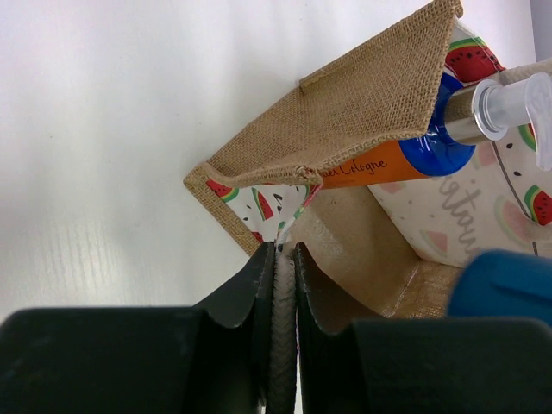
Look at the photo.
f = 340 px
my fingertips and the canvas bag at (366,99), less than 200 mm apart?
yes
